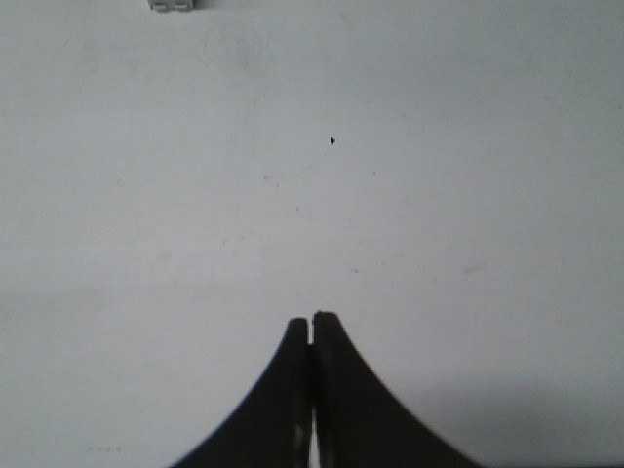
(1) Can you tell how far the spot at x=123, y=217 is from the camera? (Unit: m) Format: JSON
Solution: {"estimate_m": 0.351}
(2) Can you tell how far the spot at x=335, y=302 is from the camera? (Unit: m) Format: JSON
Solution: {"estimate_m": 0.335}
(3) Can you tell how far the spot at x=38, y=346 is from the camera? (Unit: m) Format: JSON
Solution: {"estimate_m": 0.321}
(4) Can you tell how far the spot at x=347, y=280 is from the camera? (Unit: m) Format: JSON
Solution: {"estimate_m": 0.340}
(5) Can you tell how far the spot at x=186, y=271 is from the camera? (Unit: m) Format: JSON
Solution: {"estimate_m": 0.339}
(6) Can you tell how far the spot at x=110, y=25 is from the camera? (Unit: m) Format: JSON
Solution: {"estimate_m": 0.401}
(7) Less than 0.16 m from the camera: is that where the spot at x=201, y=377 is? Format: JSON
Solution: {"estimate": false}
